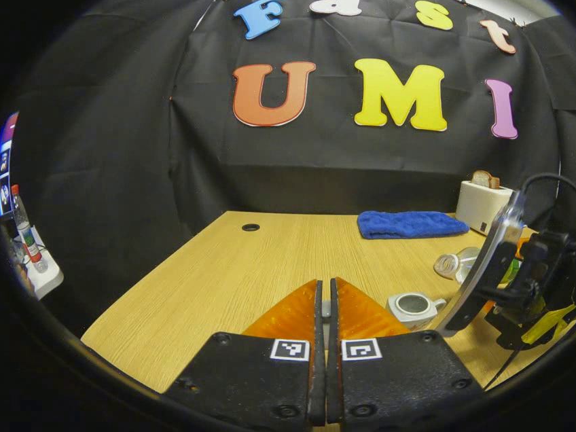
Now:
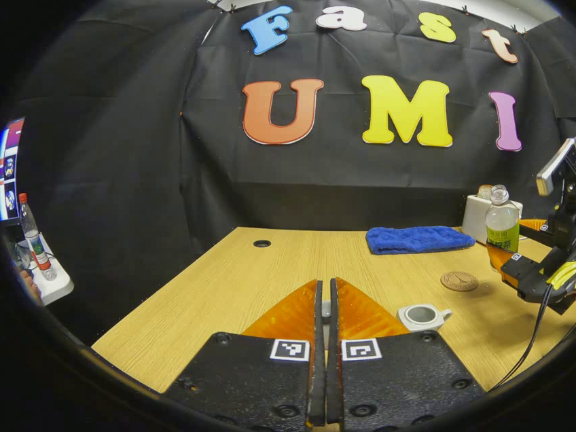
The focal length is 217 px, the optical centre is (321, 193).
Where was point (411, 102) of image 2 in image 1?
[405, 86]
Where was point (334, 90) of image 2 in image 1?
[326, 72]
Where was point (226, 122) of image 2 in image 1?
[216, 105]
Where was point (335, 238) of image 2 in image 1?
[325, 221]
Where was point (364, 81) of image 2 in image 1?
[357, 64]
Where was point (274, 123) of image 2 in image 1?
[265, 106]
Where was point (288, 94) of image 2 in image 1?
[279, 76]
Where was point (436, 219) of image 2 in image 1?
[429, 204]
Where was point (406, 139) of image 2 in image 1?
[399, 122]
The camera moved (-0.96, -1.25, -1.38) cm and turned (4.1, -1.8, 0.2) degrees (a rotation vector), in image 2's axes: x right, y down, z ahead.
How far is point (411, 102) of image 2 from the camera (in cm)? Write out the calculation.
In image 1: (405, 86)
Lens distortion: too large to triangulate
Estimated depth ~ 67.2 cm
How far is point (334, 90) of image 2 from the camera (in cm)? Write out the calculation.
In image 1: (326, 72)
Lens distortion: too large to triangulate
Estimated depth ~ 70.2 cm
